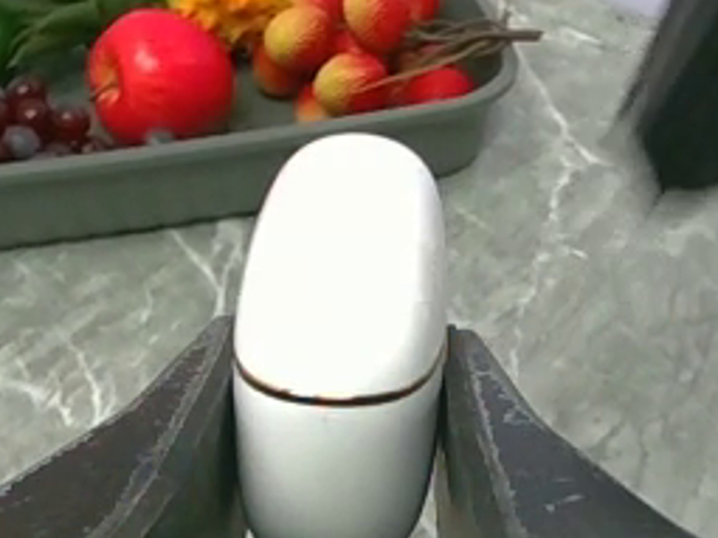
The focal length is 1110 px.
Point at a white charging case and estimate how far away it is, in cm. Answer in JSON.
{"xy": [339, 336], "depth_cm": 11.2}
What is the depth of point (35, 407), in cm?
48.7
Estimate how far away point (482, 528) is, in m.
0.085
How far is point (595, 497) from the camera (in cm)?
8.9
